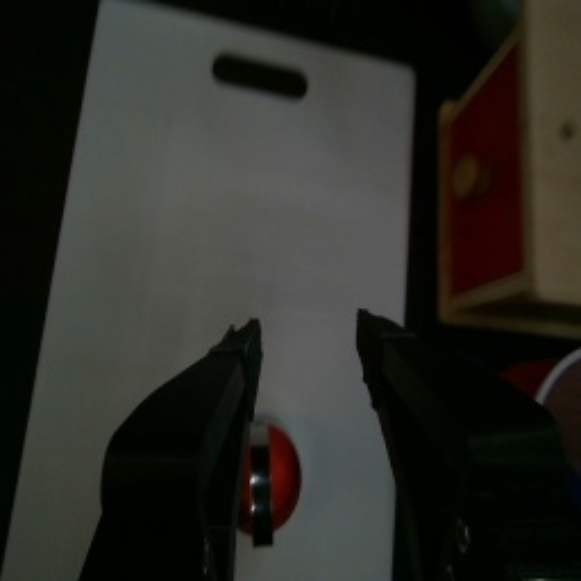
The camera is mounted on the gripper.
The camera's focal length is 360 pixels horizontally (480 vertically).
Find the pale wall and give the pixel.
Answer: not in the image
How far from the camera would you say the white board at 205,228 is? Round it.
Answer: 27 cm
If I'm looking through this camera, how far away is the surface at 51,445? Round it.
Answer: 24 cm
